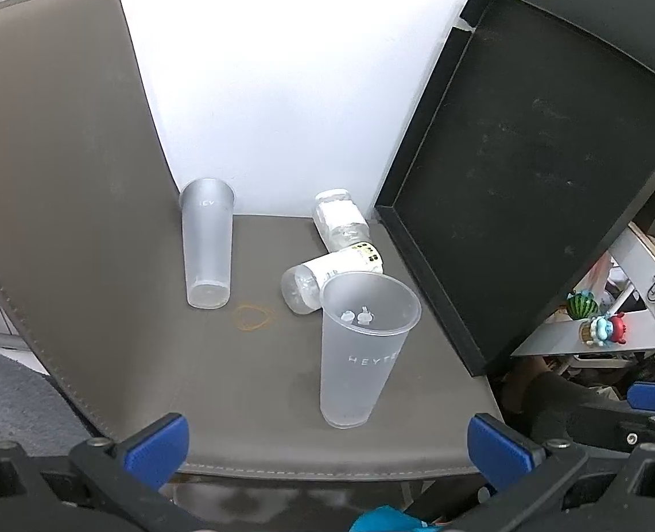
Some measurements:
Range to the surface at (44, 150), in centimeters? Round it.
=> 28
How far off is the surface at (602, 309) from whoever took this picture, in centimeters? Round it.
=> 41
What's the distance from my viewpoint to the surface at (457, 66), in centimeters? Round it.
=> 54
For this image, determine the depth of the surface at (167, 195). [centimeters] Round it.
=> 57
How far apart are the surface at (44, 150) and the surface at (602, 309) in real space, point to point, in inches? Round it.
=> 22
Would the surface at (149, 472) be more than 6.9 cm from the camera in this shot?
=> yes
